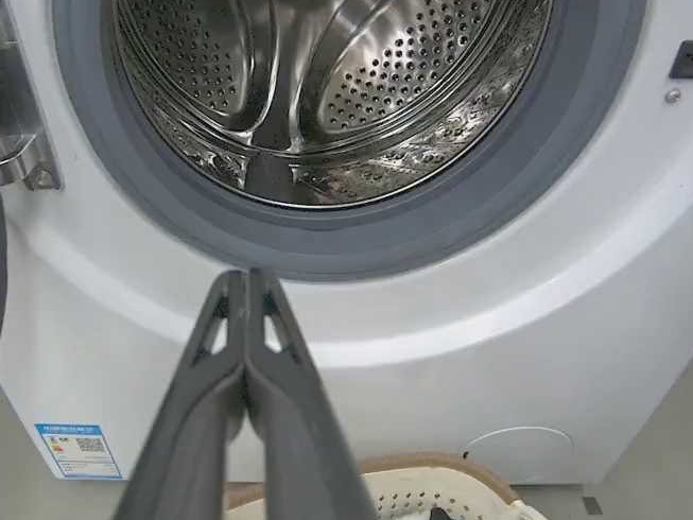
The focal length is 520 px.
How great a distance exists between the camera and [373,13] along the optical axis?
63.5 centimetres

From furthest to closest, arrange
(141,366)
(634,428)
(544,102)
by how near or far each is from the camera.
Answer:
(634,428) > (141,366) > (544,102)

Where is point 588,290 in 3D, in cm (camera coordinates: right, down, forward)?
(17.4, 2.2, 41.1)

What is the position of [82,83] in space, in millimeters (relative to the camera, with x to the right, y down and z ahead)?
(-164, -110, 296)

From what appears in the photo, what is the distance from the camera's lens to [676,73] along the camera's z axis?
334 mm

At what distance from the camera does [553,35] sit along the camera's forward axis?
1.132ft

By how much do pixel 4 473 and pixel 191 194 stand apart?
18.60 inches

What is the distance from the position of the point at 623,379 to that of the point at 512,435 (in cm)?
11.3

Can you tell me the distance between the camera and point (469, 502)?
48.8cm

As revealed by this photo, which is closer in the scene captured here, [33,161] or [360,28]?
[33,161]

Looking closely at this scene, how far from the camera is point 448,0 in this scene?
631mm

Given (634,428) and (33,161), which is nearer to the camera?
(33,161)

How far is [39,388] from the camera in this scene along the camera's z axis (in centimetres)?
44.5

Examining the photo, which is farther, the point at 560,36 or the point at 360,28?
the point at 360,28

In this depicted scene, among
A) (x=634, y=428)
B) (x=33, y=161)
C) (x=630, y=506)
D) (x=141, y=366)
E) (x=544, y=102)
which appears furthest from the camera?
(x=630, y=506)

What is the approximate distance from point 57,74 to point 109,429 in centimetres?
35.6

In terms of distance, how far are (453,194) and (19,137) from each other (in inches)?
12.38

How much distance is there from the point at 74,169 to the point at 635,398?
0.51 metres

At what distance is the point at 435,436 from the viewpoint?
1.725 ft

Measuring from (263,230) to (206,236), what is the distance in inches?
2.25

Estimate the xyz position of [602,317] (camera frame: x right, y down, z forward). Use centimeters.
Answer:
(19.3, 4.5, 43.2)

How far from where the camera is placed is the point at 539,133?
366mm

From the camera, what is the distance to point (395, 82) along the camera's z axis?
66.2 cm
